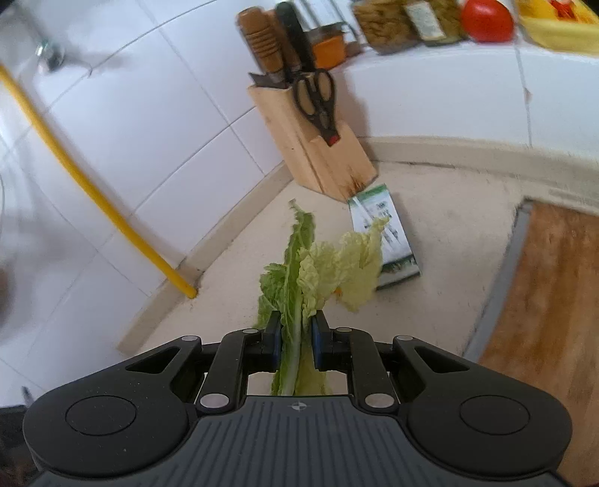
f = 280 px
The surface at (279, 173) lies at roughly 552 mm from the camera.
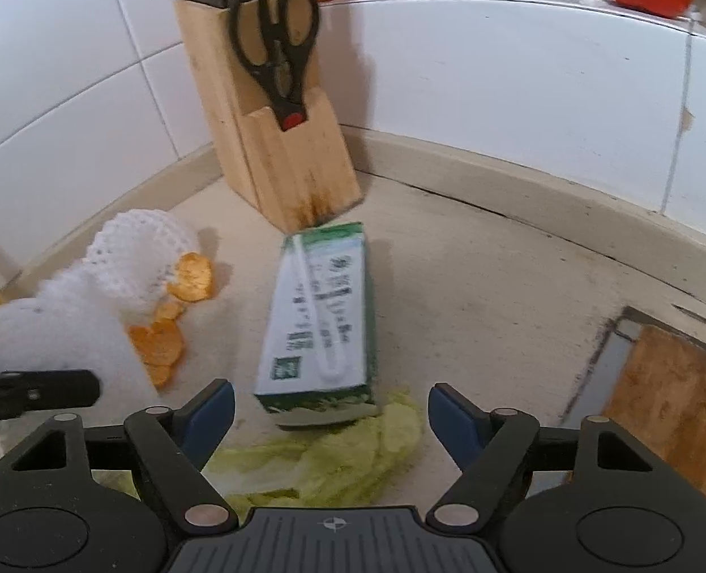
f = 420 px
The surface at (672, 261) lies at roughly 226 mm from the camera.
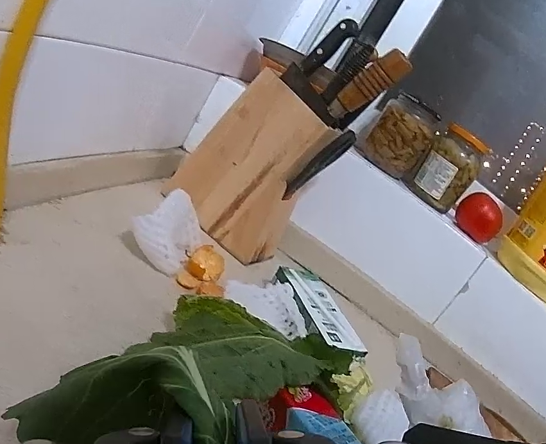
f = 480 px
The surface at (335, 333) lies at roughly 457 mm from the camera.
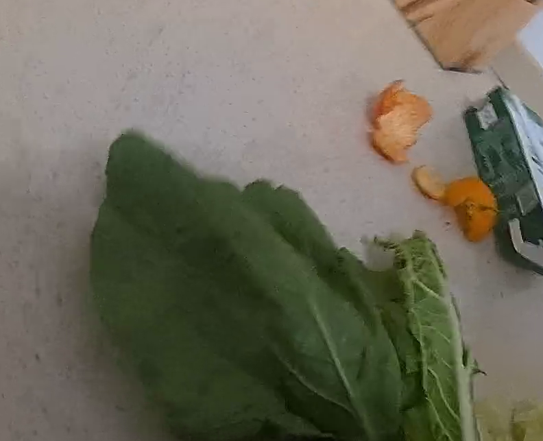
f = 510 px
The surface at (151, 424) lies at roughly 144 mm from the camera.
